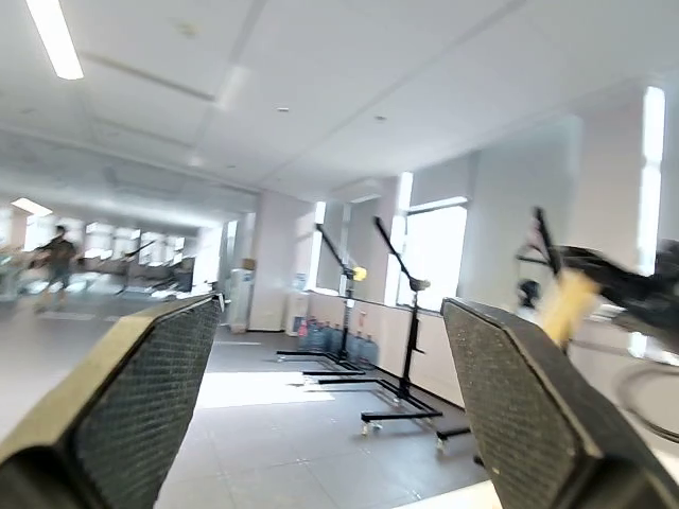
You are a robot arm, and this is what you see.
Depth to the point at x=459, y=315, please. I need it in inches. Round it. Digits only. 3
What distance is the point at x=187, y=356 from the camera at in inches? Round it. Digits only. 3
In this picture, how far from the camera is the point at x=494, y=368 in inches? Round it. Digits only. 3
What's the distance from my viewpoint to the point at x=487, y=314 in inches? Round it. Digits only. 3
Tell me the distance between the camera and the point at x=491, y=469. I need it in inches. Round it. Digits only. 3
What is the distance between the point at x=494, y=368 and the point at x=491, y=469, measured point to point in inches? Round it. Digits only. 1
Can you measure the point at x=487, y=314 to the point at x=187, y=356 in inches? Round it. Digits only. 3
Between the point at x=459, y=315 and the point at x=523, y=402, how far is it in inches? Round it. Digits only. 1
